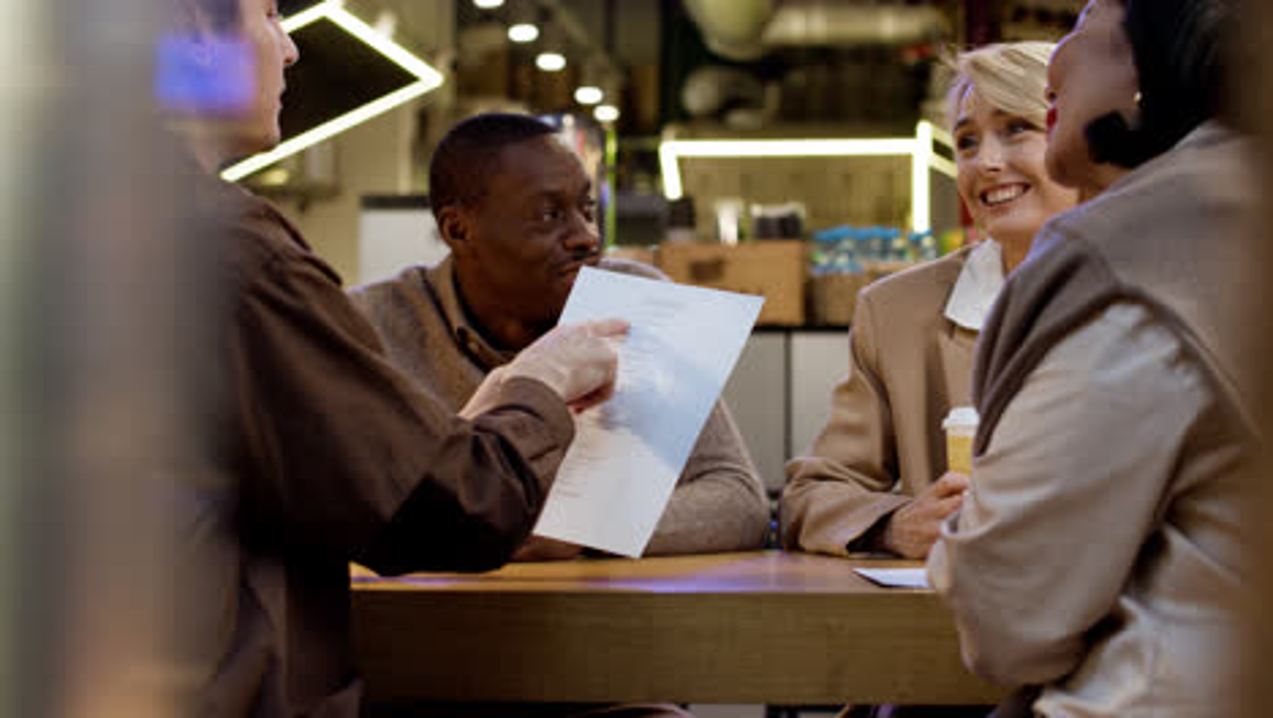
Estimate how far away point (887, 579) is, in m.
1.446
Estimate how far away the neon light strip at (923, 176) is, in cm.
439.8
